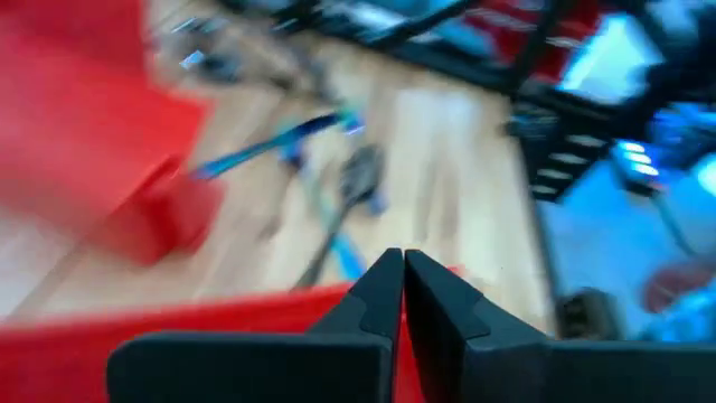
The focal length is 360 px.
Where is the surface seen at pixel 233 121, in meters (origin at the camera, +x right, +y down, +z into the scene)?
(-0.149, -0.097, 0.419)

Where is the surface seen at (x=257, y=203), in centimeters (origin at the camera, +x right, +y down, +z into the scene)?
(-10.1, -0.2, 35.2)

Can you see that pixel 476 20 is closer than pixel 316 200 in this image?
No

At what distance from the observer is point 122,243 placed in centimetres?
27.2

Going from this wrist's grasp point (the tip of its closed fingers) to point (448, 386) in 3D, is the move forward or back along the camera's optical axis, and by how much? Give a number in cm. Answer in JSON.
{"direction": "back", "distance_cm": 4.8}

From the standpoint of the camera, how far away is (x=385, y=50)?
23.71 inches

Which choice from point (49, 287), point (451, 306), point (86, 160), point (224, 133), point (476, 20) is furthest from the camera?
point (476, 20)

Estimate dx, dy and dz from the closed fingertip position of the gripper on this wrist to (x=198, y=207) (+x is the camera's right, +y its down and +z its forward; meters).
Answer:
(-0.144, -0.017, 0.187)

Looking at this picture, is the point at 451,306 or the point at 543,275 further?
the point at 543,275

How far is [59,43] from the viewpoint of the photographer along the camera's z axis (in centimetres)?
30.4

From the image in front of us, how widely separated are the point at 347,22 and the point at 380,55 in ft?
0.248

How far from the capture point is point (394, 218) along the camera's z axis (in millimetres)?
383

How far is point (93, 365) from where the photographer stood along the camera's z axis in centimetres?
23.2

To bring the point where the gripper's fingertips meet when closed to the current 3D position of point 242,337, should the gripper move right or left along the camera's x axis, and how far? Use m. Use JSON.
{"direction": "left", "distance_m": 0.022}

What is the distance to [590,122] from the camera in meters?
0.619

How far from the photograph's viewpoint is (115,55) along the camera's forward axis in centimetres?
33.3

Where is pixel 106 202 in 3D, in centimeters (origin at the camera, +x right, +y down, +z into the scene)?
(-15.3, -0.2, 21.6)

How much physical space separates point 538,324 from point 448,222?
0.434ft

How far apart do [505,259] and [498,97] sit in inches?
13.65

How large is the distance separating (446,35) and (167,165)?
54.0cm

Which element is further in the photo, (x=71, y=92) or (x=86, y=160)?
(x=71, y=92)

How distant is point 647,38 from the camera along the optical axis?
1.831 feet

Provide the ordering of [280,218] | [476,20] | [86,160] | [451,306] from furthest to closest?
1. [476,20]
2. [280,218]
3. [86,160]
4. [451,306]

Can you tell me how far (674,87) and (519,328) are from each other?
712 millimetres

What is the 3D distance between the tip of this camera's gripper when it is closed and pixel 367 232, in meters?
0.254

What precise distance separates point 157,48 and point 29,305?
1.178 ft

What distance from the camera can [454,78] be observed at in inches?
24.57
